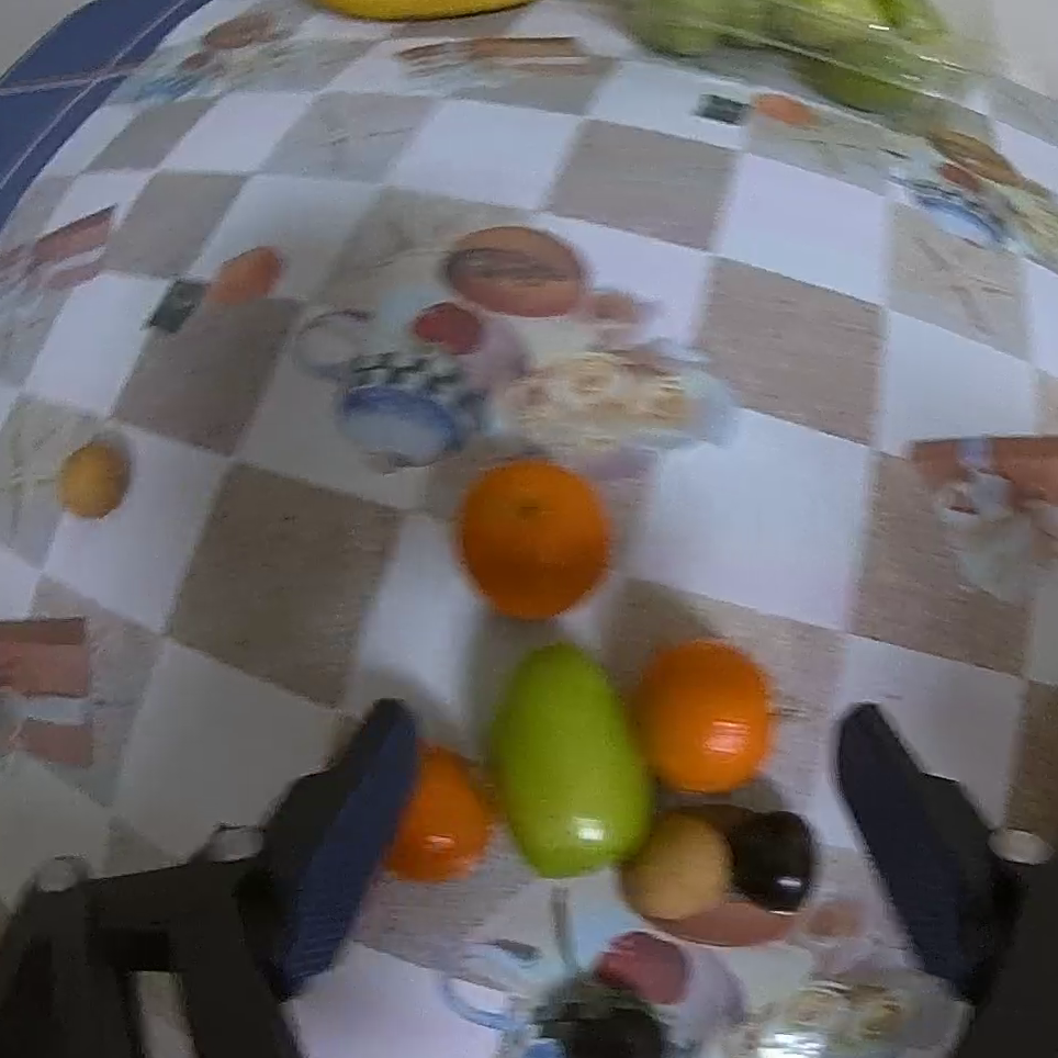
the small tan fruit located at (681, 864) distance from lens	14.5 centimeters
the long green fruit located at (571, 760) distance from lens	14.1 centimeters
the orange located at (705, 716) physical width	3.2 centimeters
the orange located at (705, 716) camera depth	14.7 centimeters
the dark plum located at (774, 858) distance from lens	14.6 centimeters
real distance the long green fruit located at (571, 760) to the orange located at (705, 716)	3.1 centimeters
